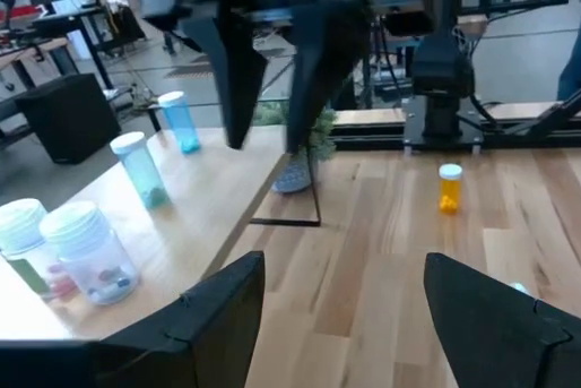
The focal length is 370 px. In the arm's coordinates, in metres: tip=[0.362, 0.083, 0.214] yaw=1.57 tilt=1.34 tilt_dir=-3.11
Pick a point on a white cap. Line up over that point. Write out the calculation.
White cap: pixel (8, 225)
Where the gripper would land: below the picture
Gap right in the picture ≈ -0.201 m
Gap up in the picture ≈ 0.094 m
Picture right, in the arm's axes = (cos(yaw), sin(yaw)) = (cos(1.57), sin(1.57)) = (0.001, 1.000)
Picture up, in the arm's axes = (-sin(yaw), cos(yaw)) = (-1.000, 0.001)
Move = gap right * picture right + gap up * picture up = -0.201 * (0.001, 1.000) + 0.094 * (-1.000, 0.001) = (-0.094, -0.201) m
New position = tip + move = (0.362, 0.083) + (-0.094, -0.201) = (0.268, -0.118) m
Length of the move = sqrt((-0.094)^2 + (-0.201)^2) = 0.222 m
Lined up already (within 0.02 m)? 0.222 >= 0.02, so no
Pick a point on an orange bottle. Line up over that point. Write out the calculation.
Orange bottle: pixel (450, 170)
Where the gripper would land: below the picture
Gap right in the picture ≈ 0.130 m
Gap up in the picture ≈ 0.321 m
Picture right, in the arm's axes = (cos(yaw), sin(yaw)) = (cos(1.57), sin(1.57)) = (0.001, 1.000)
Picture up, in the arm's axes = (-sin(yaw), cos(yaw)) = (-1.000, 0.001)
Move = gap right * picture right + gap up * picture up = 0.130 * (0.001, 1.000) + 0.321 * (-1.000, 0.001) = (-0.321, 0.130) m
New position = tip + move = (0.362, 0.083) + (-0.321, 0.130) = (0.041, 0.213) m
Length of the move = sqrt((-0.321)^2 + 0.130^2) = 0.346 m
Lined up already (within 0.02 m)? 0.346 >= 0.02, so no
